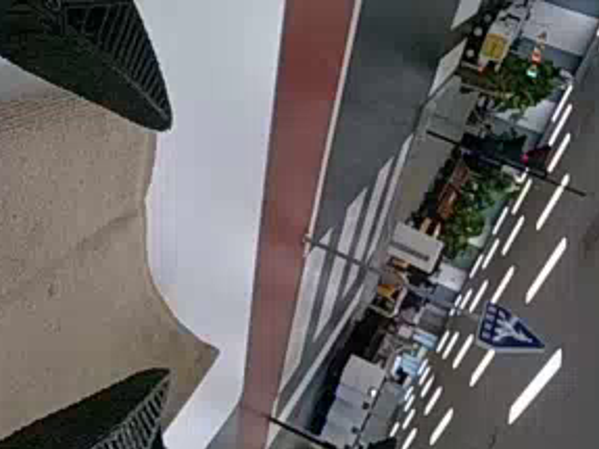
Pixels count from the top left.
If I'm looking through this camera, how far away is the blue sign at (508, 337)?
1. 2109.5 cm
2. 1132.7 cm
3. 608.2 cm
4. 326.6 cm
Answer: 4
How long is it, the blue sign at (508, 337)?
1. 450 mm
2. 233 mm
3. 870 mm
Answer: 1
